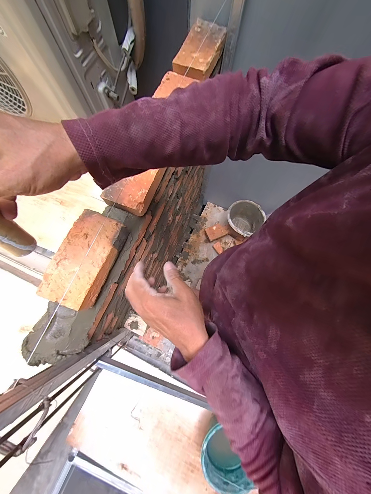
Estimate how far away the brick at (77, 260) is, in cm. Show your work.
Edge pixels: (109, 218), (64, 307)
Physical size ≈ 20.5 cm
Size in the image = √((109 − 64)² + (307 − 218)²) = 100 px
Focal length ≈ 180 px
Distance from the camera = focal length × physical size ÷ size in the image = 180 × 20.5 ÷ 100 = 36.9 cm
